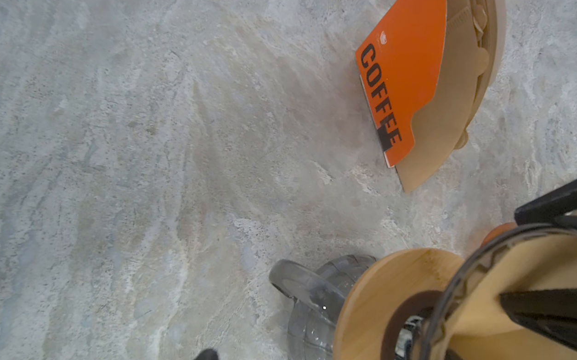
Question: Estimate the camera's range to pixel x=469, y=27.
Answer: 22.0 cm.

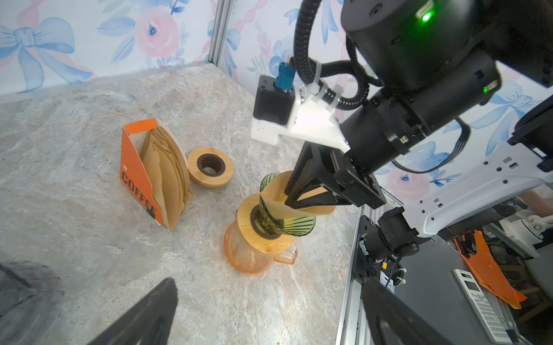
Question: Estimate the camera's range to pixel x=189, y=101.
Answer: 55.9 cm.

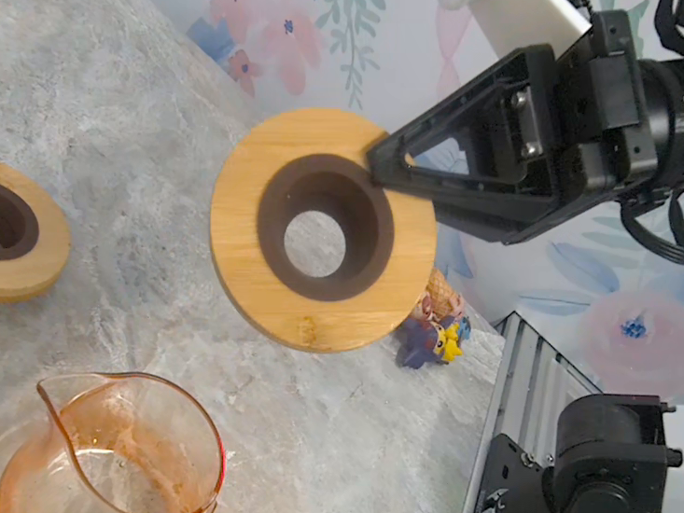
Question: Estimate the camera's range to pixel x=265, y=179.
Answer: 27.1 cm.

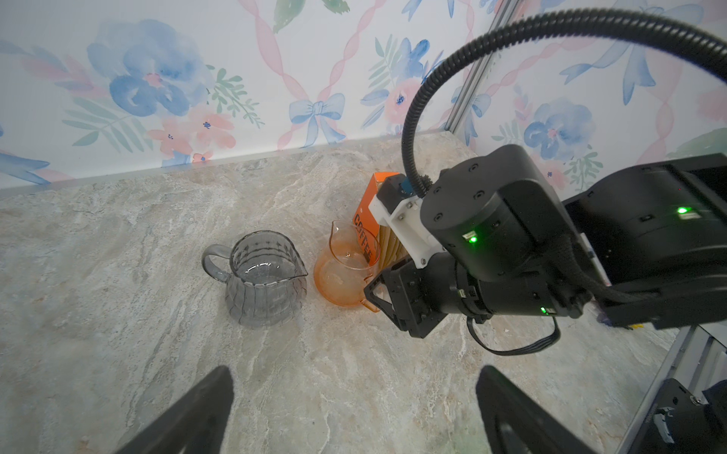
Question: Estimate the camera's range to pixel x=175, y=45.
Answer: 40.8 cm.

